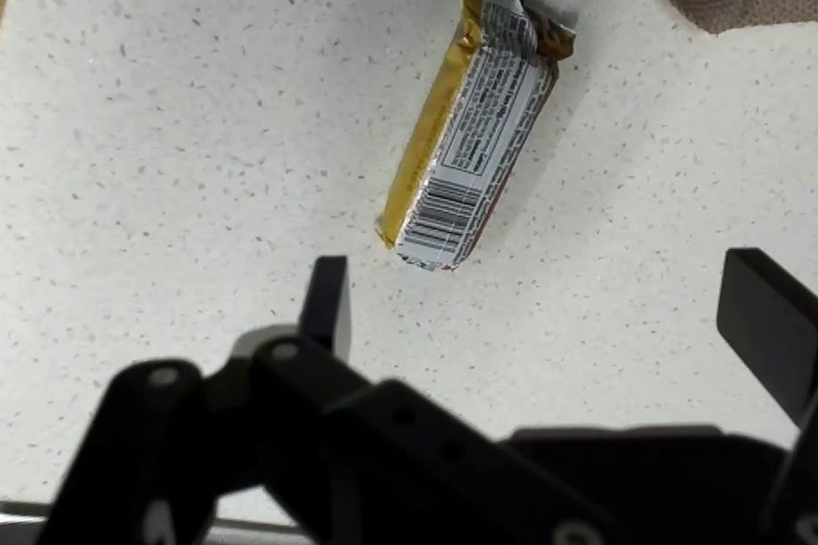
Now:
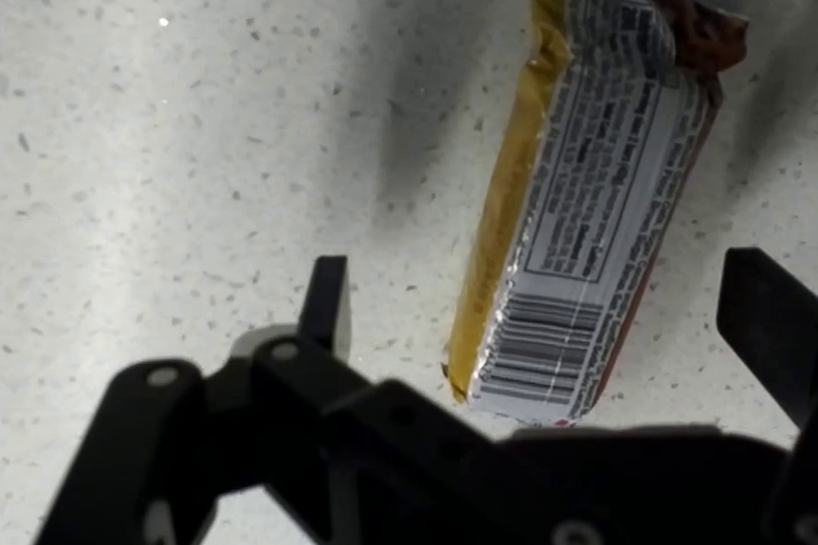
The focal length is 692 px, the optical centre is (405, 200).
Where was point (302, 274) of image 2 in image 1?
[293, 164]
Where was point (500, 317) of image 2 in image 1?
[423, 193]
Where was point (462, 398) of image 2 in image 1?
[391, 246]
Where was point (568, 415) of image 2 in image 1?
[452, 261]
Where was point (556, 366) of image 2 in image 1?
[451, 227]
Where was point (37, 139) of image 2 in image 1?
[132, 49]
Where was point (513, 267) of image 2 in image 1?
[434, 162]
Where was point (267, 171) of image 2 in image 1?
[282, 89]
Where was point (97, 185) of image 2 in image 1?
[167, 85]
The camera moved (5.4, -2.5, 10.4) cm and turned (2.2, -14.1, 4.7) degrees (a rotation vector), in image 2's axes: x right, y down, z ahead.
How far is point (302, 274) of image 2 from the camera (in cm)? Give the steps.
In image 1: (293, 164)
Lens distortion: small
With the camera's turn undone = (293, 164) rotated by (-2.2, 14.1, -4.7) degrees = (463, 193)
Disparity in x = 463 - 302 = 161 px
Pixels from centre = 463 - 405 = 58 px
Depth = (focal length × move right - pixels from centre × move ahead) / disparity = (692 × 5.4 - 58 × 10.4) / 161 = (3736.8 - 603.2) / 161 = 3133.6 / 161 = 19.5 cm
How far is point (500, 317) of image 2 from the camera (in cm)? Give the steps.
In image 1: (423, 193)
Lens distortion: small
With the camera's turn undone = (423, 193) rotated by (-2.2, 14.1, -4.7) degrees = (598, 211)
Disparity in y = 211 - 317 = -106 px
Pixels from centre = 211 - 200 = 11 px
Depth = (focal length × move down - pixels from centre × move ahead) / disparity = (692 × (-2.5) - 11 × 10.4) / (-106) = (-1730 - 114.4) / (-106) = -1844.4 / (-106) = 17.4 cm
